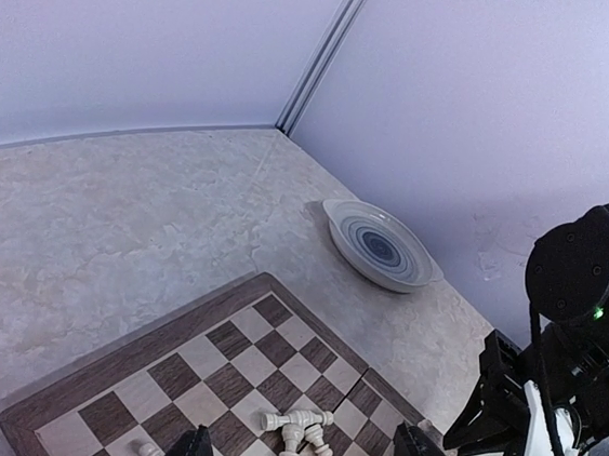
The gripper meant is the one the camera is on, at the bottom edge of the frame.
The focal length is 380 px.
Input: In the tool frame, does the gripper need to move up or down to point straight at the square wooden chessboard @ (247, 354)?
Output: It's down.
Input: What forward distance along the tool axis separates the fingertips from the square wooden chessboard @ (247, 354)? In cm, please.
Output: About 17.8 cm along the axis.
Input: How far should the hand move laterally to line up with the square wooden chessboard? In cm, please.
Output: Looks like 4.2 cm to the left.
